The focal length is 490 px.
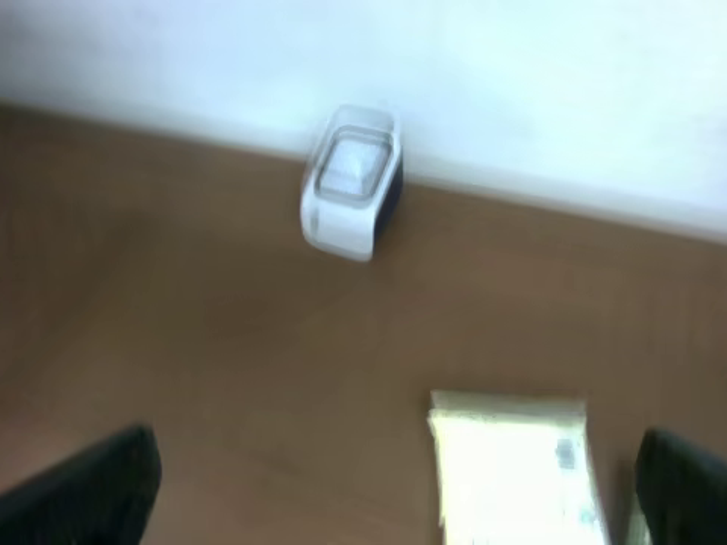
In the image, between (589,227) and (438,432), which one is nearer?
(438,432)

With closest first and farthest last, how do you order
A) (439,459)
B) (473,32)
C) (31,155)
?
1. (439,459)
2. (473,32)
3. (31,155)

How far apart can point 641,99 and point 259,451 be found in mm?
485

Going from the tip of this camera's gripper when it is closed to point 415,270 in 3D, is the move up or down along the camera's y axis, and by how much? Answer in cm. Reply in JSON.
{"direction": "up", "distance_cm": 3.7}

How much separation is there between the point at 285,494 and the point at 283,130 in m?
0.460

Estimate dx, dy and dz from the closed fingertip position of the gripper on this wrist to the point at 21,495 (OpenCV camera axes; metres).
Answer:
(-0.051, -0.005, -0.027)

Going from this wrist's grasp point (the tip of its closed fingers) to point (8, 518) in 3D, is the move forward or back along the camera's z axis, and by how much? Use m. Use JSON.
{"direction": "back", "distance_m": 0.031}

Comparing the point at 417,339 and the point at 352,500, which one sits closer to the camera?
the point at 352,500

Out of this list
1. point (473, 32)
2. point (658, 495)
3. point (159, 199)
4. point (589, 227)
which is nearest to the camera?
point (658, 495)

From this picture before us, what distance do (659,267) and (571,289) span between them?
10.1 cm

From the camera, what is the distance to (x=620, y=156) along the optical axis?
509 mm

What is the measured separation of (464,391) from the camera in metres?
0.453

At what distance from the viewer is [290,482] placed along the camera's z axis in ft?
1.396

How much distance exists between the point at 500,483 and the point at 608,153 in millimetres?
363

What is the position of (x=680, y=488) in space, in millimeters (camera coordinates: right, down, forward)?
(52, 35, 77)

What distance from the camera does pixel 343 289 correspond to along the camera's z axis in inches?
21.10

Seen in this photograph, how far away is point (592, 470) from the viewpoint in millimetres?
399

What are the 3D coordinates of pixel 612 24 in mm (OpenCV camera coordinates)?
(218, -217, 412)

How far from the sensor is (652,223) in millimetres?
540

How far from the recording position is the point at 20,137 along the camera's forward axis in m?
0.764

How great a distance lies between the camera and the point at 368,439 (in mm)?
438

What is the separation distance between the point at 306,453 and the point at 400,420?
0.288 feet

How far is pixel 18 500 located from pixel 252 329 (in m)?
0.459

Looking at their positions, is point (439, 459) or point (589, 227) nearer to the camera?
point (439, 459)

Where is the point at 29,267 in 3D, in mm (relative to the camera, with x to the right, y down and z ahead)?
(-395, -6, 606)

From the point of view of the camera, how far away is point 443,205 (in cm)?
59.1

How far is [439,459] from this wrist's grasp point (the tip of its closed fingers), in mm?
316
